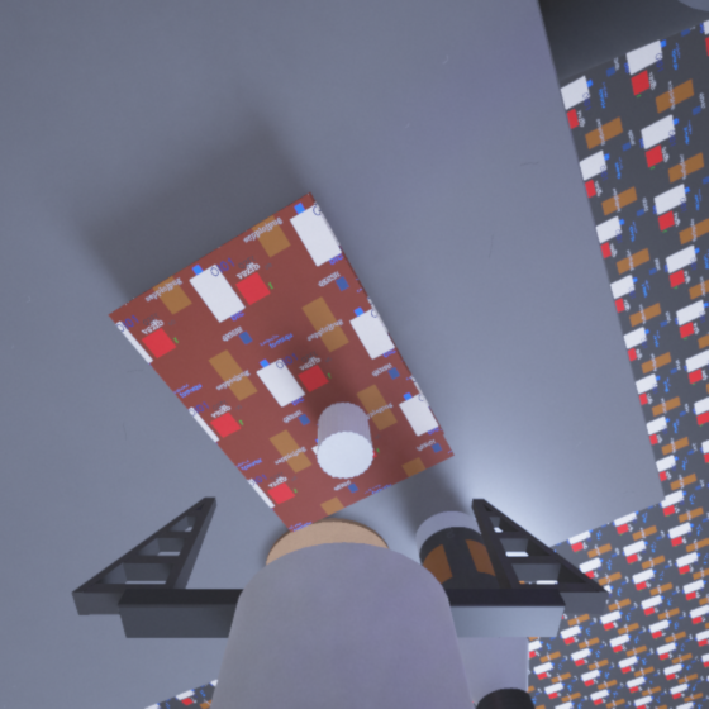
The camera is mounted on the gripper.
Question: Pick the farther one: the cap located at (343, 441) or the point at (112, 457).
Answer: The point at (112, 457)

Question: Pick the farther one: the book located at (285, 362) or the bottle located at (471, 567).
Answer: The bottle

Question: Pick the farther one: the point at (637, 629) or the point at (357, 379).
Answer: The point at (637, 629)

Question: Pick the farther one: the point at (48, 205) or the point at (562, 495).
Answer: The point at (562, 495)

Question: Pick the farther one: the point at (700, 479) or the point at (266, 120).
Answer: The point at (700, 479)

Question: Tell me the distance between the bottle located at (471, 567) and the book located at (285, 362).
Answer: 7.1 in

